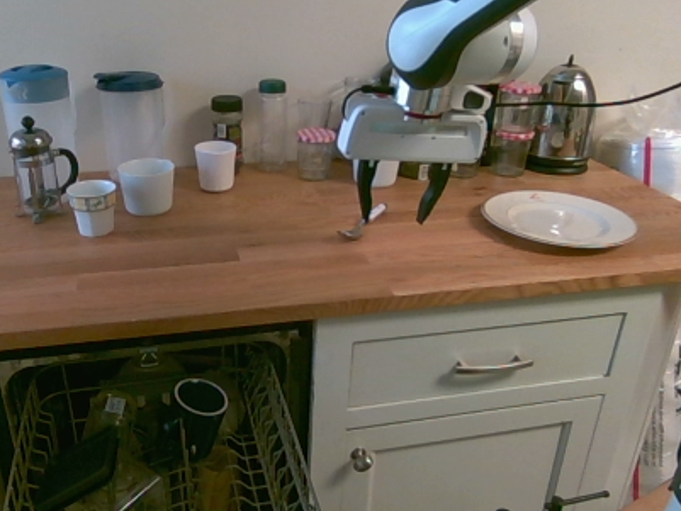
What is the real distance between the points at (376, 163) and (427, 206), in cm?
10.6
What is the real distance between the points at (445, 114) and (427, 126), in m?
0.028
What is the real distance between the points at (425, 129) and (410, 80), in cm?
17.5
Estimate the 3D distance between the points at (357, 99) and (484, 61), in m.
0.187
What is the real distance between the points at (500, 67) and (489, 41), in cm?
3.9
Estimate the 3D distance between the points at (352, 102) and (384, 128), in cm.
5.5
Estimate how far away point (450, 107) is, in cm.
86.9
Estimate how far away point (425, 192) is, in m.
0.969
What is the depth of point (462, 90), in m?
0.864
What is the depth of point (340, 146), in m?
0.901
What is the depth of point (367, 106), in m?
0.876
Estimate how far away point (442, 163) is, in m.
0.937
